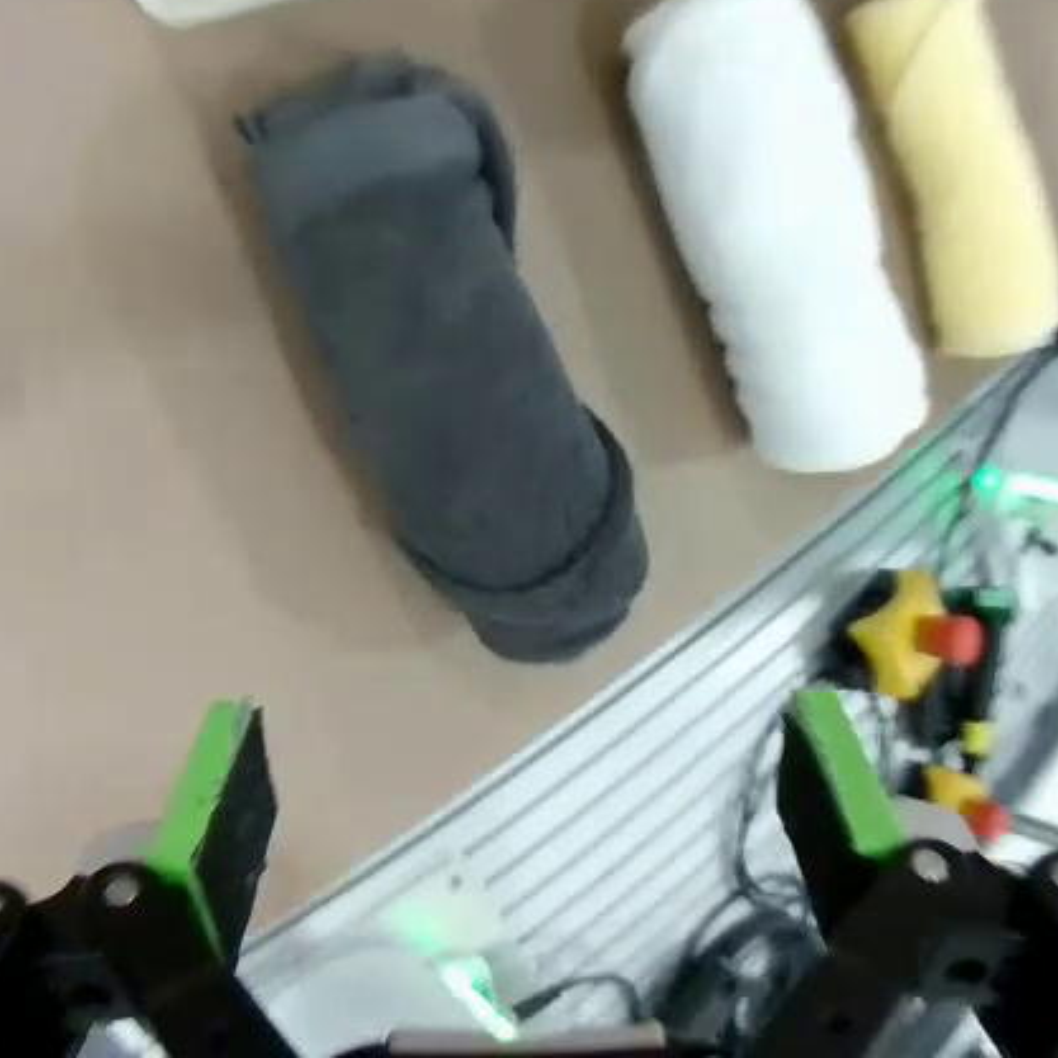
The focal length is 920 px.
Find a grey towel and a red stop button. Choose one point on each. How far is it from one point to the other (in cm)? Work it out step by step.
Grey towel: at (450, 437), depth ≈ 27.2 cm
Red stop button: at (929, 640), depth ≈ 65.7 cm
Offset in the image plane ≈ 37.5 cm
Depth offset = 65.7 - 27.2 = 38.5 cm
Straight-line distance = √(offset in the image plane² + depth offset²) = √(37.5² + 38.5²) = 53.7 cm
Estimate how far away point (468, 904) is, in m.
0.525
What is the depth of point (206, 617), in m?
0.298
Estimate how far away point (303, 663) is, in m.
0.317
